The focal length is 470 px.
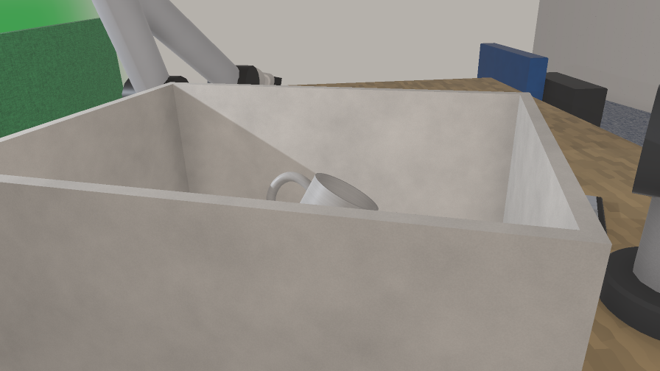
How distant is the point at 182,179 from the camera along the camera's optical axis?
583 millimetres

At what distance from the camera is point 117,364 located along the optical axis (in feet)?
1.01

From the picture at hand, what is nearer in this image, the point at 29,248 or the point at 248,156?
the point at 29,248

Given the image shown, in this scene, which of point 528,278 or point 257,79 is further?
point 257,79

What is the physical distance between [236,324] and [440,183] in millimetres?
307

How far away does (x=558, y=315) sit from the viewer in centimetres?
21.0

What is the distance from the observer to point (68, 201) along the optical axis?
0.26 m

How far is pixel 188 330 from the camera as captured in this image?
0.28 m

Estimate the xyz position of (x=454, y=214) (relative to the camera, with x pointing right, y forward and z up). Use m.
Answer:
(0.137, 0.516, -0.032)

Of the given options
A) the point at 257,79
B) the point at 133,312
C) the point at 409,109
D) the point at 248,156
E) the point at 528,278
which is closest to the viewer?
the point at 528,278

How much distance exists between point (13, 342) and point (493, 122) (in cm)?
44.4

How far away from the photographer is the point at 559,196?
247 millimetres

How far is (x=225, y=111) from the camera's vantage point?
543 millimetres

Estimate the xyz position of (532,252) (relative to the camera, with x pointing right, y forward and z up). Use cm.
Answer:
(8.7, 20.2, -2.9)

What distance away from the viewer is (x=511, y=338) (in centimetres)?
22.1

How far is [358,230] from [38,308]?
0.23 meters

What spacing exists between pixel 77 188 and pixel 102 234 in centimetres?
2.9

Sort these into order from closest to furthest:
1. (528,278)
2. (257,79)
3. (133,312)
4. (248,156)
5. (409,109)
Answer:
(528,278) < (133,312) < (409,109) < (248,156) < (257,79)

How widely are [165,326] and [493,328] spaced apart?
18.7cm

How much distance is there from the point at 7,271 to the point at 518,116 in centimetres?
42.9

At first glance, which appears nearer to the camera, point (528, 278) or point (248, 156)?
point (528, 278)

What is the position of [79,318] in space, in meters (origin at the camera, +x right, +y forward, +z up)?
(-0.161, 0.301, -0.085)

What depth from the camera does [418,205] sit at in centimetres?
52.3
